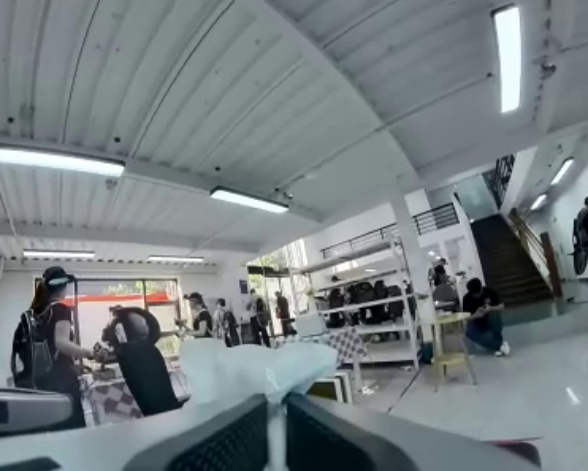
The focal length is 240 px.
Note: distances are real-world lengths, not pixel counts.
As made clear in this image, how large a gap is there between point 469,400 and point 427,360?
1.43m

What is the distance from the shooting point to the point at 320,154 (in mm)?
2966

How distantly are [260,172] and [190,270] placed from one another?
2.69m

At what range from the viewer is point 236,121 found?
2219 millimetres

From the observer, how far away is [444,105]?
7.679 feet

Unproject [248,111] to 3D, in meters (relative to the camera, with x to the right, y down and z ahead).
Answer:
(-0.413, -1.163, 2.147)

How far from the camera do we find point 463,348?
80.01 inches

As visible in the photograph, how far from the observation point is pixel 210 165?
8.992ft

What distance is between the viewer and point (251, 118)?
2238mm

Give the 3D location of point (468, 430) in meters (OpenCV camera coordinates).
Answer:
(1.247, 1.279, 1.108)

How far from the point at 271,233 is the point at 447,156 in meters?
3.33

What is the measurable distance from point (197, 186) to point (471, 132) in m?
3.60

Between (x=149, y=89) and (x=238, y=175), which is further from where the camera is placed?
(x=238, y=175)

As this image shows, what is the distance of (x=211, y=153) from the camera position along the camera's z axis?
2.55m

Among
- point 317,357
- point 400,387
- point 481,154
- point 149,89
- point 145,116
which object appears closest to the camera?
point 317,357

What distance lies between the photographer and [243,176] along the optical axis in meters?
3.09

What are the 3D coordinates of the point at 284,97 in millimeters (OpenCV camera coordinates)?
(-76, -1259, 2088)

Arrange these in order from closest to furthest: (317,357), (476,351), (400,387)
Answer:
(317,357)
(400,387)
(476,351)

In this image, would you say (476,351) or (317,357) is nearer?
(317,357)

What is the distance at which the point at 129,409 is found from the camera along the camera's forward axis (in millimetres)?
1066

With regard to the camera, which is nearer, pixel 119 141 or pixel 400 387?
pixel 119 141

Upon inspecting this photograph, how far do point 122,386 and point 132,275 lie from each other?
3.86m

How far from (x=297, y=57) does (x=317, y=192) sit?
7.453 feet
